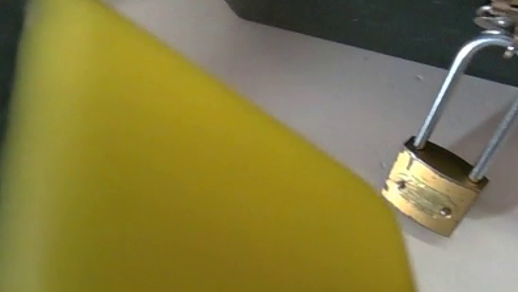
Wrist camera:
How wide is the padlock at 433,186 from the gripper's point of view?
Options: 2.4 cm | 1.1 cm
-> 2.4 cm
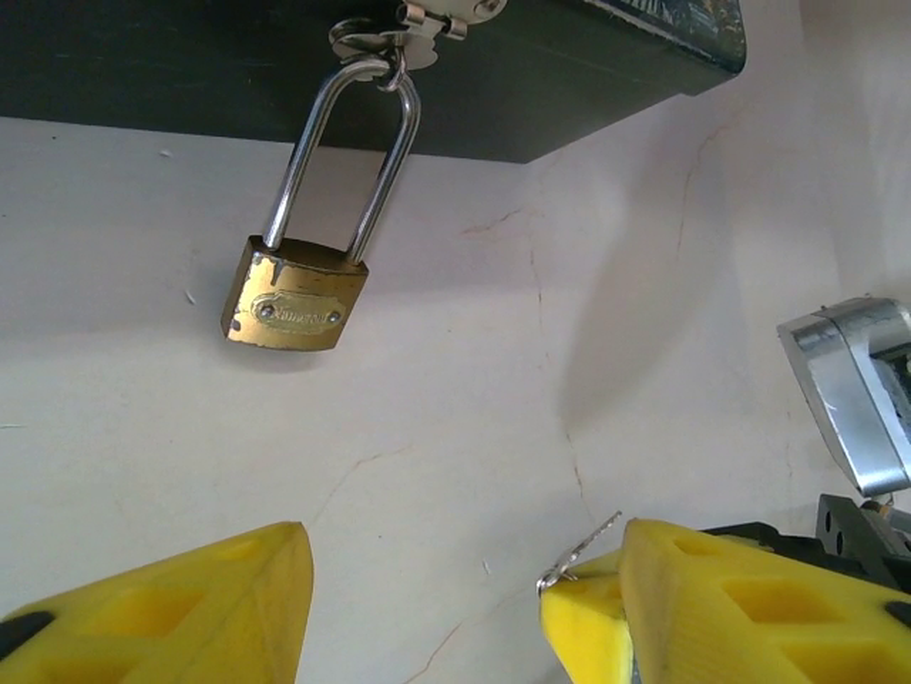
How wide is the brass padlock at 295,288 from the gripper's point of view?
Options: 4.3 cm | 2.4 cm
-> 2.4 cm
